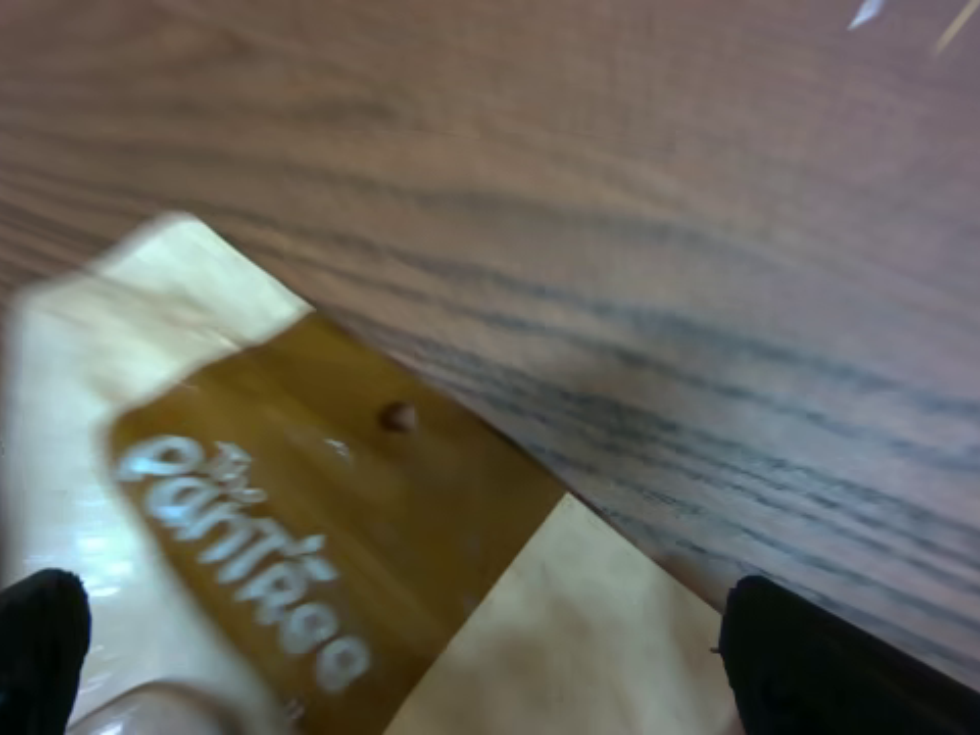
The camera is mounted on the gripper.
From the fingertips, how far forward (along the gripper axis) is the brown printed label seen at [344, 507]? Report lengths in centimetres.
Roughly 4.7 cm.
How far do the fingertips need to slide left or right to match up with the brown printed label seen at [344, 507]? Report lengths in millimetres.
Just about 14 mm to the left.
